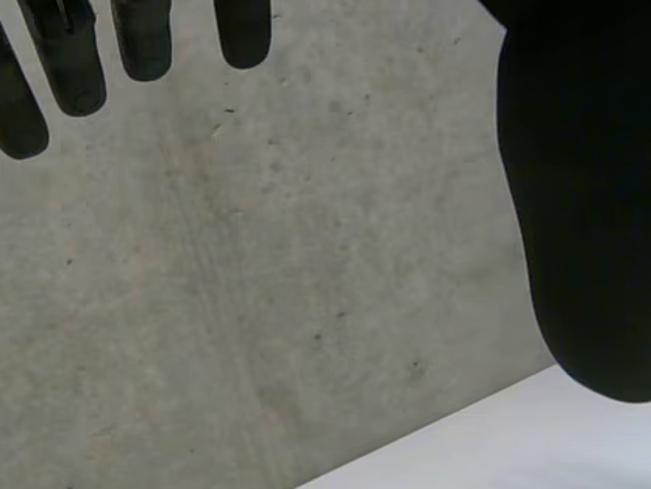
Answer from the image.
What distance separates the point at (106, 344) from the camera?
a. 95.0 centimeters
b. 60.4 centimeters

b. 60.4 centimeters

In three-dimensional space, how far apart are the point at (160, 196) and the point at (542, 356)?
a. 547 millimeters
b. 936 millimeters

a. 547 millimeters

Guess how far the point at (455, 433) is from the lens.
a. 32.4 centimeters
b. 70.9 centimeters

b. 70.9 centimeters

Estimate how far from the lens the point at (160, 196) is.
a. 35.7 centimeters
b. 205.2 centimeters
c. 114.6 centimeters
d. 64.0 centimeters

d. 64.0 centimeters

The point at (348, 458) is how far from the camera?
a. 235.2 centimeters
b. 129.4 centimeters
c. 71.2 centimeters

c. 71.2 centimeters

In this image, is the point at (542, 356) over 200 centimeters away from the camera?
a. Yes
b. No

b. No

